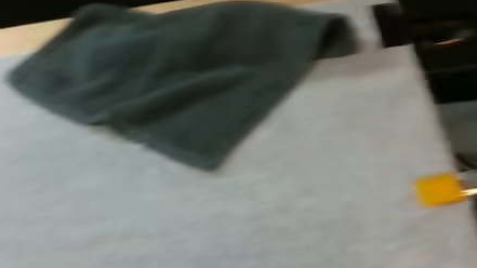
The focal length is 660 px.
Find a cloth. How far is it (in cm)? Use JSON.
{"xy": [181, 81], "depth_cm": 67.3}
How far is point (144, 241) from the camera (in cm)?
56.8
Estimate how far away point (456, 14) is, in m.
0.705
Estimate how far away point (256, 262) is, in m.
0.536
